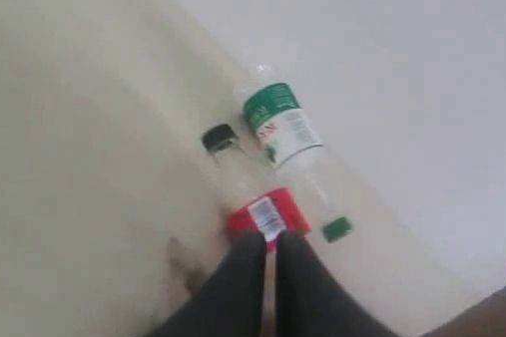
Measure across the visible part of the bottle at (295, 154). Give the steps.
Physical size ≈ 6.3 cm
Opposite edges: (274, 167), (320, 140)
Size in pixels = sqrt((320 - 274)^2 + (167 - 140)^2) = 53 px
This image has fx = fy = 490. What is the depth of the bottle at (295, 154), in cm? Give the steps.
Distance = focal length * physical size / size in pixels = 490 * 6.3 / 53 = 58.2 cm
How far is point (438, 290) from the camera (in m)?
0.741
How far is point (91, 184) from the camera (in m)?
0.355
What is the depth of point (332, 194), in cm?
65.9
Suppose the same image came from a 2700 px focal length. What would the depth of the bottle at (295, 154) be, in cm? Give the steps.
Distance = focal length * physical size / size in pixels = 2700 * 6.3 / 53 = 320.9 cm
